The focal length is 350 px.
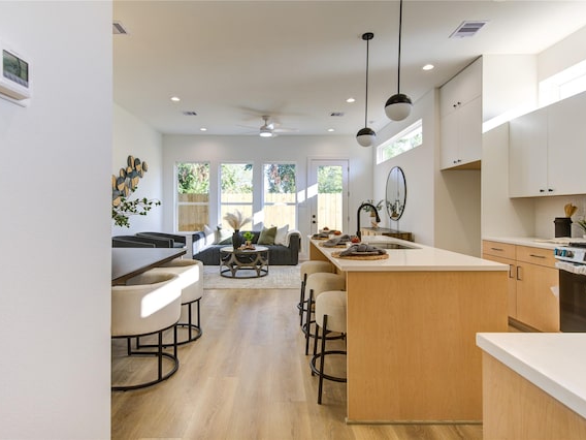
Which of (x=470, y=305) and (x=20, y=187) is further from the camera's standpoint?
(x=470, y=305)

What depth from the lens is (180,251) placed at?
2958 mm

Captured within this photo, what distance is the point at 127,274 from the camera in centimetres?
187

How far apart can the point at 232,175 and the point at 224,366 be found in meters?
6.07

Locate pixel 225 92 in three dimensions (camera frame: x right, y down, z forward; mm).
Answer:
(-998, -1877, 5116)

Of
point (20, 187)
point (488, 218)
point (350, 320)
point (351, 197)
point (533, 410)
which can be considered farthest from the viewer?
point (351, 197)

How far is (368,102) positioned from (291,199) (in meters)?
3.16

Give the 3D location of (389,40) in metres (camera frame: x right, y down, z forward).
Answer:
(0.98, -1.82, 3.58)

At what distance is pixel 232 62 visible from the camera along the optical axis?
407cm

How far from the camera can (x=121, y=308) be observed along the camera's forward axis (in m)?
1.97

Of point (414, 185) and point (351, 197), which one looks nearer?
point (414, 185)

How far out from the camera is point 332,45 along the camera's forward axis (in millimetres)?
3688

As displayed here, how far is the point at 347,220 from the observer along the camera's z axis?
26.8 feet

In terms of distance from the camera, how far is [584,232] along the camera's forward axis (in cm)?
327

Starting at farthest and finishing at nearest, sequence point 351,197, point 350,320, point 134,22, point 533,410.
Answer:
1. point 351,197
2. point 134,22
3. point 350,320
4. point 533,410

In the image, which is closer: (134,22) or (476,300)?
(476,300)

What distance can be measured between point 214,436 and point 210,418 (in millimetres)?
153

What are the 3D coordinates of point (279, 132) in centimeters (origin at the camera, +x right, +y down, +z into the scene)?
(-27, -165, 660)

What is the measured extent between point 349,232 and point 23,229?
25.2ft

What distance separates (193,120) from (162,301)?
17.6 ft

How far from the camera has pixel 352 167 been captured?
815 cm

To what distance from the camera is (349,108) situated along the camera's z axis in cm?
597

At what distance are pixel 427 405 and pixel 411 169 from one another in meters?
4.53
